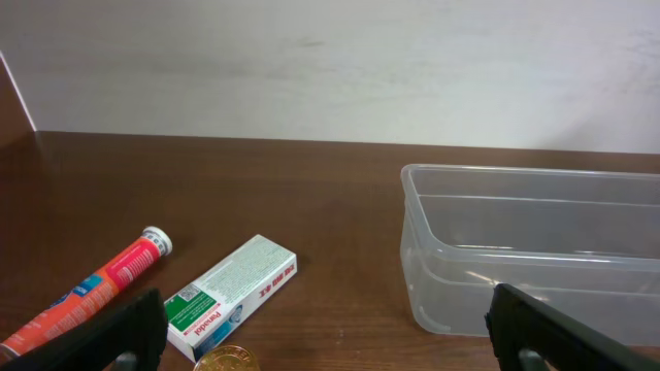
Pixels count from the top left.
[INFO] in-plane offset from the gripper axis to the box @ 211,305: 0.10 meters left; 0.13 meters down.
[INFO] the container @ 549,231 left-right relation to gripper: Right.
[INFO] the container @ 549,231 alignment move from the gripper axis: 0.24 meters right; 0.13 meters down.
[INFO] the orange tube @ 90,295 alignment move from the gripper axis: 0.20 meters left; 0.13 meters down.
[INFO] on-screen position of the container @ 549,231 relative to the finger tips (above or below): Above.
